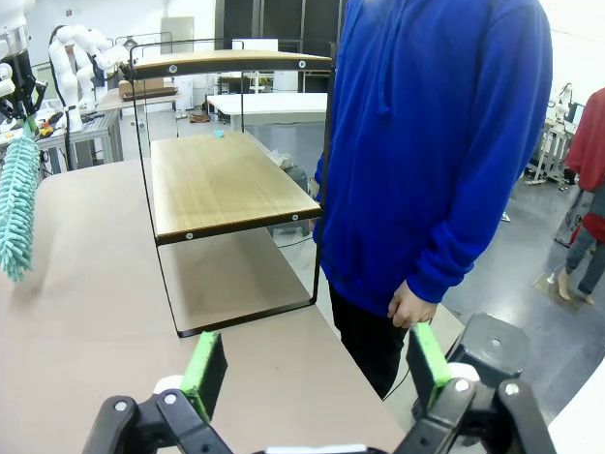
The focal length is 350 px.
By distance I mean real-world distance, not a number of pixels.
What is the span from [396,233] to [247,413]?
1.243ft

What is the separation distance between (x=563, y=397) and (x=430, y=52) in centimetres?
162.5

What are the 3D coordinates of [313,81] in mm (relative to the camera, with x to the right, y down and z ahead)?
(191, -2598, 5879)

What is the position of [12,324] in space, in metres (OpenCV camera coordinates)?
(-0.469, 0.154, 0.406)

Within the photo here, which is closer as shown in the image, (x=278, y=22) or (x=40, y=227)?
(x=40, y=227)

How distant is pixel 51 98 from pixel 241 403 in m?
3.253

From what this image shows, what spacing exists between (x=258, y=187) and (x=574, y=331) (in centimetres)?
202.7

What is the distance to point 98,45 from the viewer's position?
1.992 meters

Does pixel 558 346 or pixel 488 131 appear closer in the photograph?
pixel 488 131

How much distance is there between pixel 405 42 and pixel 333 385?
1.559 ft

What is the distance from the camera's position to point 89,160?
2.397 metres

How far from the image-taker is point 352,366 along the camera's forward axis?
16.46 inches

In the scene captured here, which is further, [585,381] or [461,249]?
[585,381]

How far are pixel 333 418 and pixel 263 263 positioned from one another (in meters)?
0.311

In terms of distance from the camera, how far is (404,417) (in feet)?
3.558

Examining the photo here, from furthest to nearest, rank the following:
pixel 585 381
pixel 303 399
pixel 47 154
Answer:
1. pixel 47 154
2. pixel 585 381
3. pixel 303 399

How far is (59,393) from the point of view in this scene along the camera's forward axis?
12.94 inches

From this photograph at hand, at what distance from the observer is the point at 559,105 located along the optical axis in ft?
11.668

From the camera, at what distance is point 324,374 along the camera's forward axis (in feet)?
1.335

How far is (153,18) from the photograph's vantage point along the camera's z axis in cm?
471.2

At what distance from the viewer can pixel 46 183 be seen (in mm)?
883

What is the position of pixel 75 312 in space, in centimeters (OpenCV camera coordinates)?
(-35.6, 13.1, 45.6)

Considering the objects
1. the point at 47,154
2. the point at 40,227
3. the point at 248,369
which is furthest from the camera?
the point at 47,154
